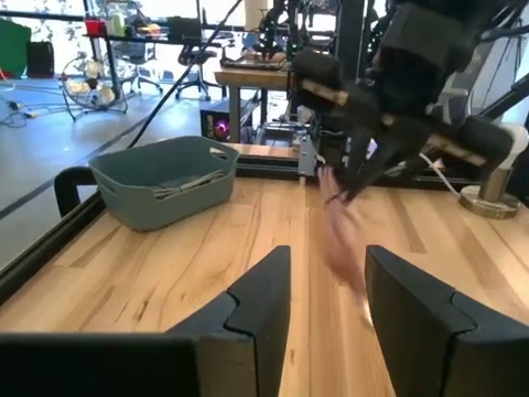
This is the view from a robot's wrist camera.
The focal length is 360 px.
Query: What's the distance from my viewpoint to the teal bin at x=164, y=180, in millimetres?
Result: Roughly 640 millimetres.
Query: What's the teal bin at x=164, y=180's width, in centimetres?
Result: I'd say 19.9 centimetres.
